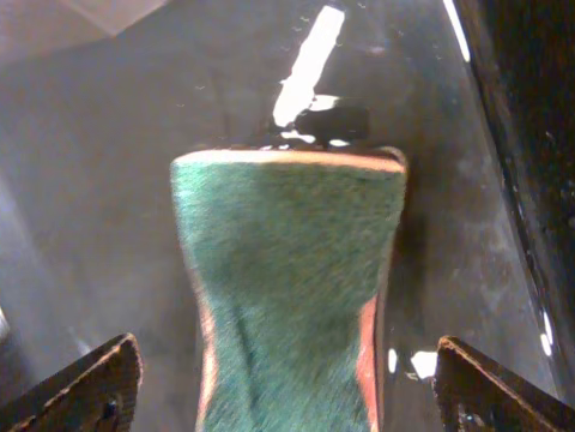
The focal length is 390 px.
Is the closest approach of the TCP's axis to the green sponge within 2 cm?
no
